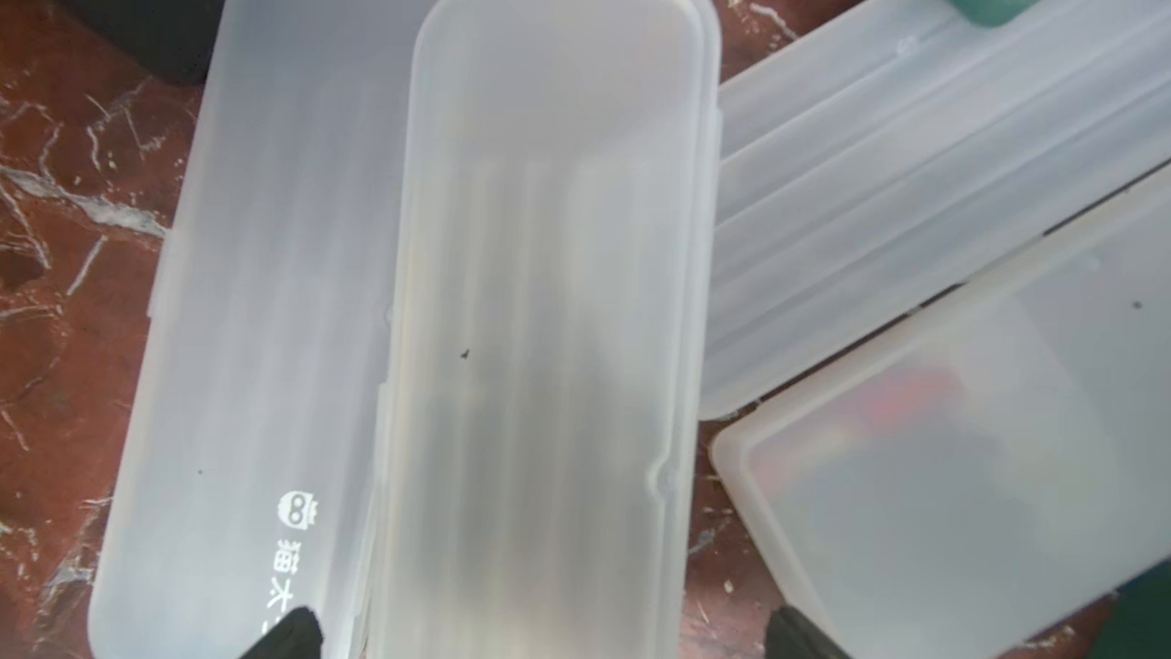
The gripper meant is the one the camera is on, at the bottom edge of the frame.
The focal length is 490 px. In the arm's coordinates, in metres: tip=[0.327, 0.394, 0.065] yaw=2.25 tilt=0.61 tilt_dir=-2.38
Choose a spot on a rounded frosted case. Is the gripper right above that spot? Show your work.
Rounded frosted case: pixel (548, 379)
Spot straight below the gripper: (546, 603)
Offset right in the picture ≈ 0.001 m
Offset up in the picture ≈ 0.048 m
Picture right, in the arm's axes = (cos(yaw), sin(yaw)) = (cos(2.25), sin(2.25)) = (-0.628, 0.778)
Picture up, in the arm's axes = (-sin(yaw), cos(yaw)) = (-0.778, -0.628)
Move = offset right × picture right + offset up × picture up = 0.001 × (-0.628, 0.778) + 0.048 × (-0.778, -0.628) = (-0.038, -0.029) m
Target = tip + move = (0.327, 0.394) + (-0.038, -0.029) = (0.289, 0.365) m
Distance to move = √((-0.038)² + (-0.029)²) = 0.048 m
Lined up (within 0.02 m)? 0.048 ≥ 0.02, so no
